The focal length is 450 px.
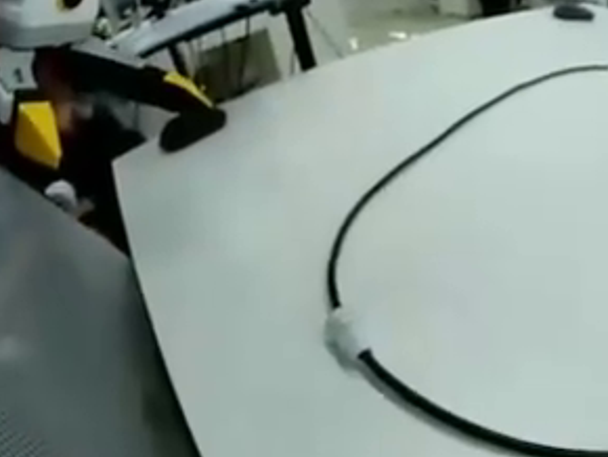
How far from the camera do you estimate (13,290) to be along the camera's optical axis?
256 millimetres

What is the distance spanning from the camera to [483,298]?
0.260 meters

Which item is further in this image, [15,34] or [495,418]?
[15,34]

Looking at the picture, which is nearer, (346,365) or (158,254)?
(346,365)

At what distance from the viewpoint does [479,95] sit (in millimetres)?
505

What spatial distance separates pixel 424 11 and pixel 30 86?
4.861 m

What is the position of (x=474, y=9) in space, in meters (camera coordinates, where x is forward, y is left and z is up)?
(3.642, -1.561, 2.131)

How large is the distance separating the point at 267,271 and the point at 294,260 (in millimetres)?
22

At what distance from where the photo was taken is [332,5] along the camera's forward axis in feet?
6.696

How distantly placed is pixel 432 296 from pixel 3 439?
0.268 meters

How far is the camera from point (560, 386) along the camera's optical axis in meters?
0.197

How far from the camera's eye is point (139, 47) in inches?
24.62

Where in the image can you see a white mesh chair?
[3,384]

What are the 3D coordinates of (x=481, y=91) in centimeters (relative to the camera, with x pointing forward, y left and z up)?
(51.4, -22.0, 17.9)

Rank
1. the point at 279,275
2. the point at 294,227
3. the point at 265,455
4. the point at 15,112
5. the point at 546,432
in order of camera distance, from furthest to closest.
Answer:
the point at 294,227
the point at 279,275
the point at 15,112
the point at 265,455
the point at 546,432

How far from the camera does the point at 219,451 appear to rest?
220 mm

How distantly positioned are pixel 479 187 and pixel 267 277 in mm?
190

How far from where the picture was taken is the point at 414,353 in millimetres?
242
